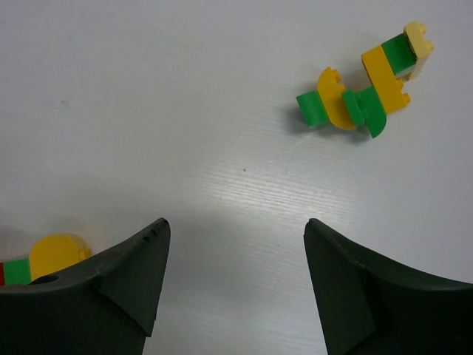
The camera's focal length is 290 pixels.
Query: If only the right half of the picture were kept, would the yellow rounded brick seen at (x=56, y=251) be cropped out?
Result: Yes.
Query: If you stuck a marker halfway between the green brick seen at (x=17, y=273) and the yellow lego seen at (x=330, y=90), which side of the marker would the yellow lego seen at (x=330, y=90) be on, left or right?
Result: Right.
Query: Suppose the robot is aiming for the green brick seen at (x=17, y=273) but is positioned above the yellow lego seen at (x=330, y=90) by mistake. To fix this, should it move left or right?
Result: Left.
